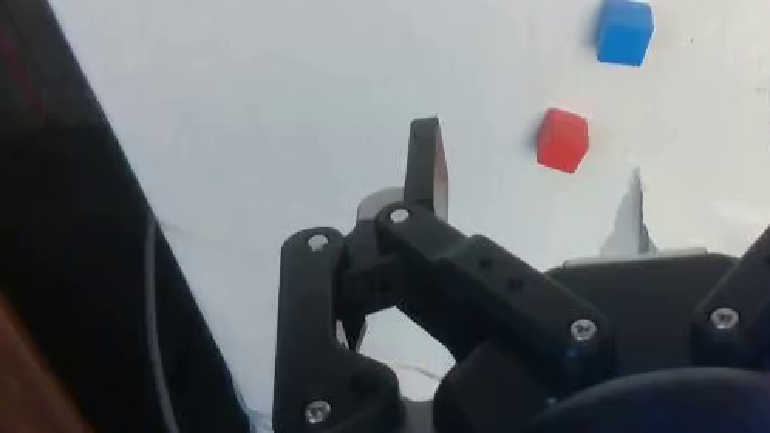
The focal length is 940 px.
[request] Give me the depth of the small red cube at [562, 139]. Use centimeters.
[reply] 63.8
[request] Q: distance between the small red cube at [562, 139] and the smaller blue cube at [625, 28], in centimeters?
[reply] 9.3
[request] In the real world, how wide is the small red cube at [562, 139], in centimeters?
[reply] 3.6
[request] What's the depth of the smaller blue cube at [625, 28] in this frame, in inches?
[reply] 22.7
